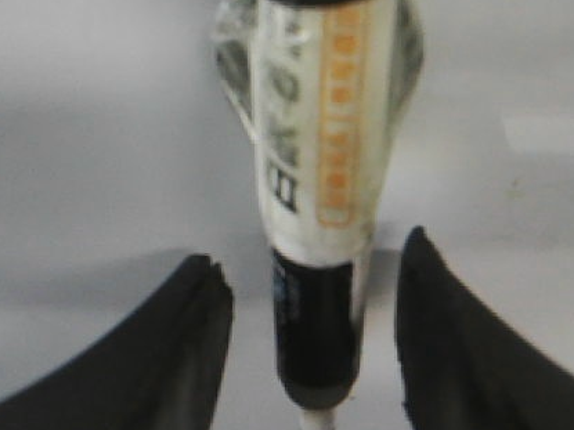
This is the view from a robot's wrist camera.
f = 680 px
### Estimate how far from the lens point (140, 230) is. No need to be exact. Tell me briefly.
Point (140, 230) is at a depth of 6 inches.

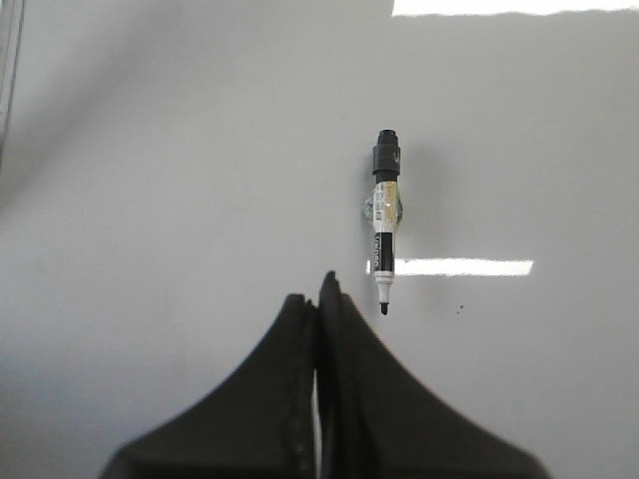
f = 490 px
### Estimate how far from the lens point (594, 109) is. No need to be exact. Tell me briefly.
Point (594, 109) is at a depth of 15 inches.

